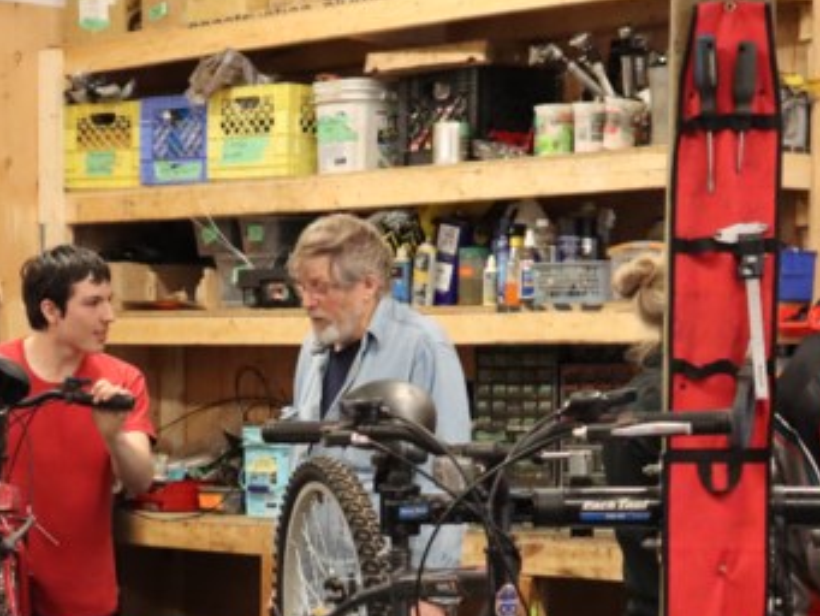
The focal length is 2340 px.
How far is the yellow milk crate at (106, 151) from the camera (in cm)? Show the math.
Edges: (103, 101), (102, 190)
Physical span: about 29.1 cm
Span in pixels = sqrt((103 - 102)^2 + (190 - 101)^2) = 89 px
Distance = focal length * physical span / span in pixels = 2340 * 29.1 / 89 = 765.1 cm
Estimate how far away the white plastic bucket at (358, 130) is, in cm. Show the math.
Edges: (354, 76), (353, 172)
Physical span: about 28.0 cm
Span in pixels = sqrt((354 - 353)^2 + (172 - 76)^2) = 96 px
Distance = focal length * physical span / span in pixels = 2340 * 28.0 / 96 = 682.5 cm
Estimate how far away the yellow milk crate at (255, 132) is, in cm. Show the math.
Edges: (207, 131), (314, 131)
Physical span: about 32.3 cm
Span in pixels = 314 - 207 = 107 px
Distance = focal length * physical span / span in pixels = 2340 * 32.3 / 107 = 706.4 cm
